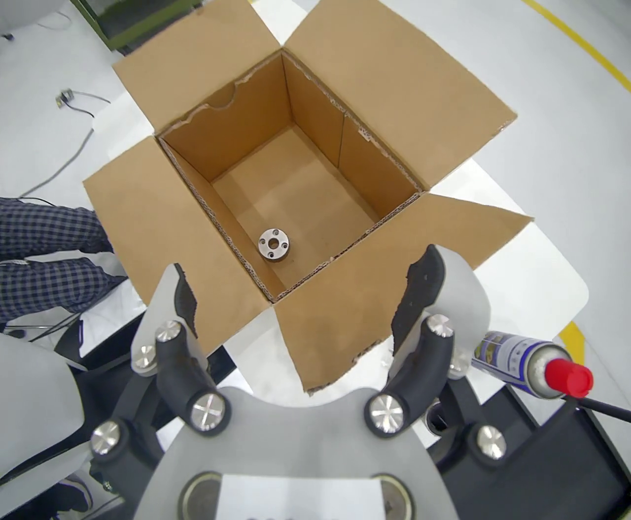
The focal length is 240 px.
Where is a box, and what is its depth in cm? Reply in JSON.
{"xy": [246, 123], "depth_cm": 41.7}
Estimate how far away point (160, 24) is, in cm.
130.5
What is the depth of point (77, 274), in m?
0.670
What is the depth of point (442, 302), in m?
0.078
